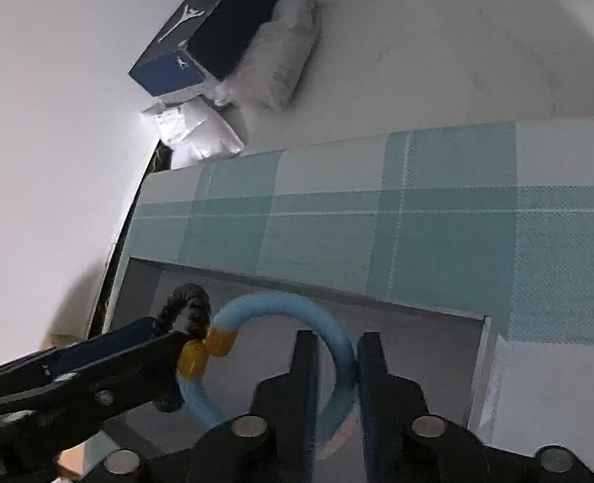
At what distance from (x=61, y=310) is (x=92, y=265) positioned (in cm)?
13.9

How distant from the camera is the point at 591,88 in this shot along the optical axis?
22.08 inches

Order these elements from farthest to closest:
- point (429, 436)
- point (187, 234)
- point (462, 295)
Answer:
point (187, 234) → point (462, 295) → point (429, 436)

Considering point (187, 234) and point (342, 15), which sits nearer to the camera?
point (187, 234)

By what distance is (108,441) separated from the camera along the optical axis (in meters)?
0.264

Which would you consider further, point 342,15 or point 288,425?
point 342,15

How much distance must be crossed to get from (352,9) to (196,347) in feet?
3.491

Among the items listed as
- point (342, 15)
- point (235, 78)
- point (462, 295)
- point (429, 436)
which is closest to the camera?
point (429, 436)

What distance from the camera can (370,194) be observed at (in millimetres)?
217

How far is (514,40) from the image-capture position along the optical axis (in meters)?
0.681

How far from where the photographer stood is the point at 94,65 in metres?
0.876

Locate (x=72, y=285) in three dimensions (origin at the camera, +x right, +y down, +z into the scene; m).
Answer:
(-0.552, 0.107, 0.911)

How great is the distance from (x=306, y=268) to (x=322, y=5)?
1063mm

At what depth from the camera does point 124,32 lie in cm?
91.8

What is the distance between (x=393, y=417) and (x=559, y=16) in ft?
2.966

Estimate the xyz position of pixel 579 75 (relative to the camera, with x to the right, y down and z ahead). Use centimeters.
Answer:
(50.4, -30.3, 58.1)

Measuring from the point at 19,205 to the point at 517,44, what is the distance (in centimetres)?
110.9

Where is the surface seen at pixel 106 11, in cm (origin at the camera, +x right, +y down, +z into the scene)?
(-49.8, -57.4, 86.3)

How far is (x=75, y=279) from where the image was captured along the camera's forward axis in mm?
914

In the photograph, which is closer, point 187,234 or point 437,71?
point 187,234

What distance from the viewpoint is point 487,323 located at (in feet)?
0.350

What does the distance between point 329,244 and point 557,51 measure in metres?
0.719

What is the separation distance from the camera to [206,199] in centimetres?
28.9
